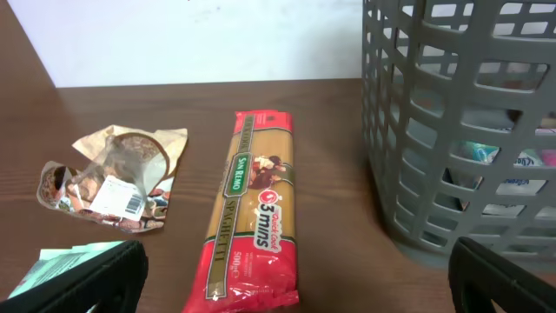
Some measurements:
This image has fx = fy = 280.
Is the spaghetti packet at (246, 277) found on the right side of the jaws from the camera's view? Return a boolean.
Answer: False
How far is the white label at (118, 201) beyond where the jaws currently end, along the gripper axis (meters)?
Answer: 0.183 metres
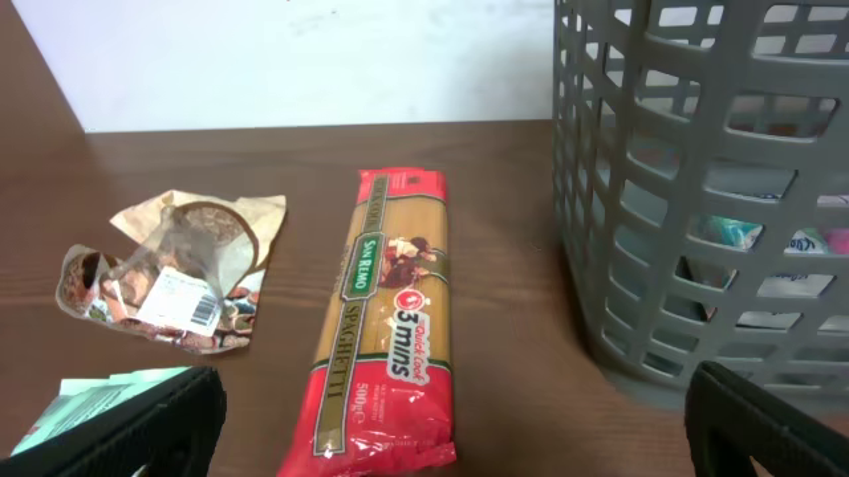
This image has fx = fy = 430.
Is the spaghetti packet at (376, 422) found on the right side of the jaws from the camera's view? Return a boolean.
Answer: False
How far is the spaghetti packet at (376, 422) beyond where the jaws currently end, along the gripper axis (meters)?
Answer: 0.089 metres
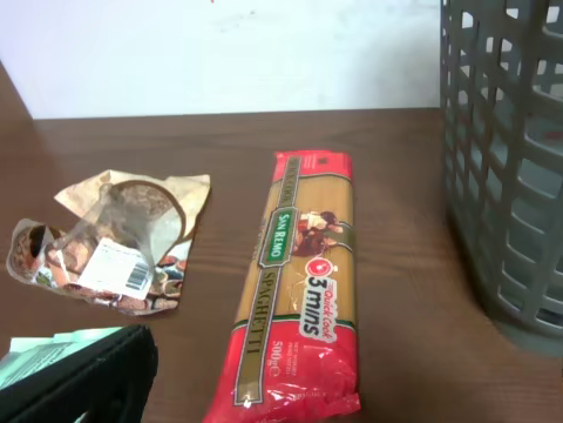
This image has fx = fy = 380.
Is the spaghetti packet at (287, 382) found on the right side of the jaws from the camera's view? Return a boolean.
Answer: False
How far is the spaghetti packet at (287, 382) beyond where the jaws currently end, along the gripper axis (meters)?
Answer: 0.085 metres
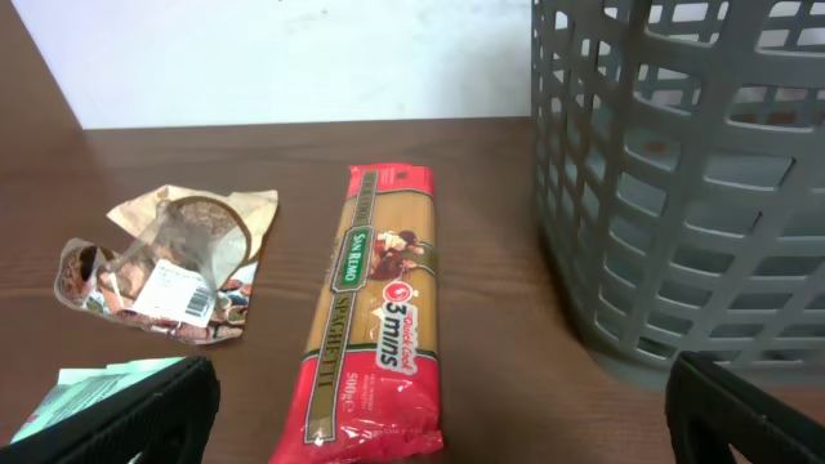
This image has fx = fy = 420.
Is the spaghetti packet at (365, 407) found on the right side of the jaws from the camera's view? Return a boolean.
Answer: False
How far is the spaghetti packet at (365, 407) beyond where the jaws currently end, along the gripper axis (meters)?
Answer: 0.090 metres
